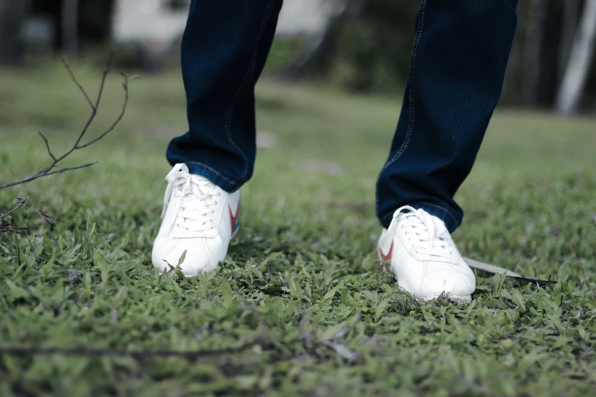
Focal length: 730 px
The estimated width of the white sneaker at (194, 223) is one hundred six millimetres.
The white sneaker at (194, 223) lies at roughly one thousand sixteen millimetres from the camera.
The straight-line distance between the white sneaker at (194, 223) and the shoe toe cap at (191, 258) is fifty-nine millimetres.
Relative to the camera, the jeans hem at (432, 211) sits at a depth of one thousand forty-five millimetres.
From the lens, the shoe toe cap at (191, 258) is about nine hundred seventy-seven millimetres away.
